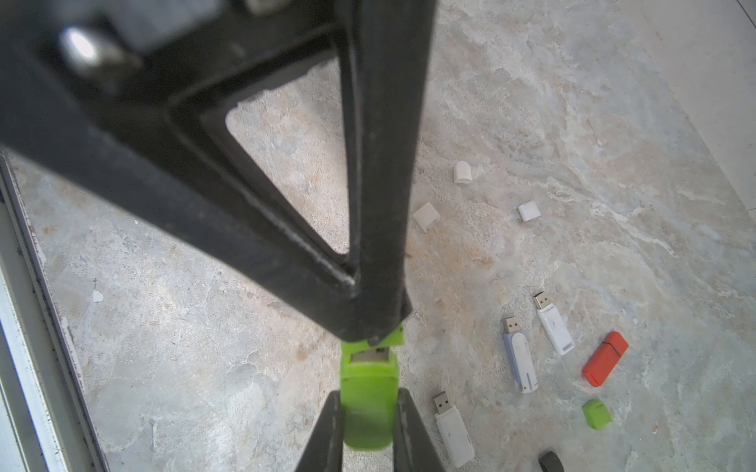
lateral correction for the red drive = right
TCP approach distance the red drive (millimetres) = 128
